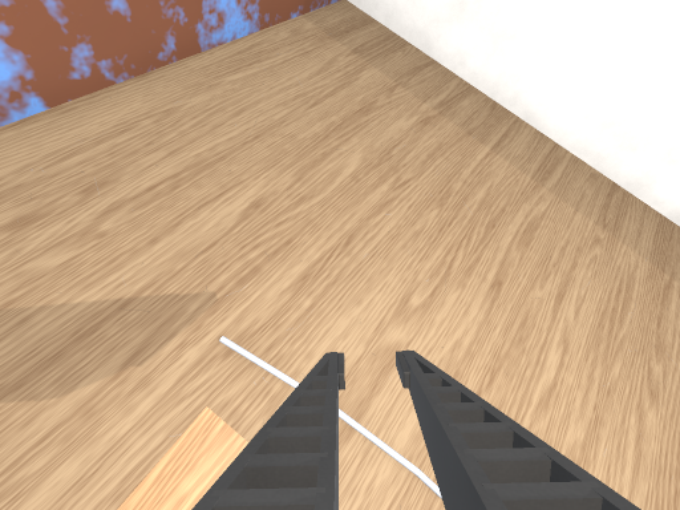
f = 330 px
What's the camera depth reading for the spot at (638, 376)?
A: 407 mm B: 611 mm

A

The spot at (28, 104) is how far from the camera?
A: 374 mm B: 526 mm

A

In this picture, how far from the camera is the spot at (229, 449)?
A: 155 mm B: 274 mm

B

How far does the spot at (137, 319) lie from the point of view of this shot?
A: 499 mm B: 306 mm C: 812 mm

B

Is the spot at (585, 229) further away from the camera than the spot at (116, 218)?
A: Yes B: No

A

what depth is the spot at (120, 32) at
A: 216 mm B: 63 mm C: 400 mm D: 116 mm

C

